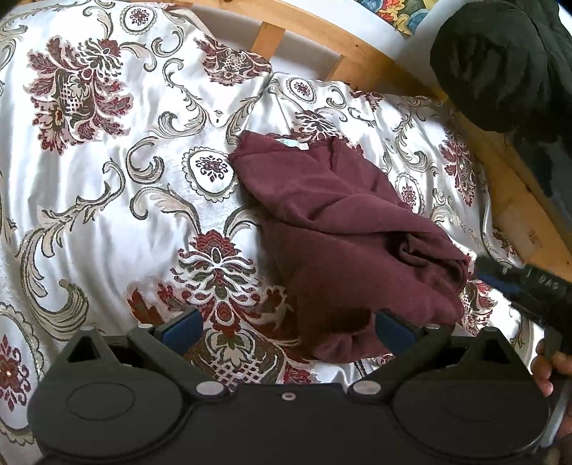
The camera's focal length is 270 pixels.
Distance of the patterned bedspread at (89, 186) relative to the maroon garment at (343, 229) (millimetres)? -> 228 mm.
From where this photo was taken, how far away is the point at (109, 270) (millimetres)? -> 161 mm.
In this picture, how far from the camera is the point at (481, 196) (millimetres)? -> 490 mm.
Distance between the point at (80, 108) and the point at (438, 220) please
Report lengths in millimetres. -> 531 mm.
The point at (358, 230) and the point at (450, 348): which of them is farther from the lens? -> The point at (358, 230).
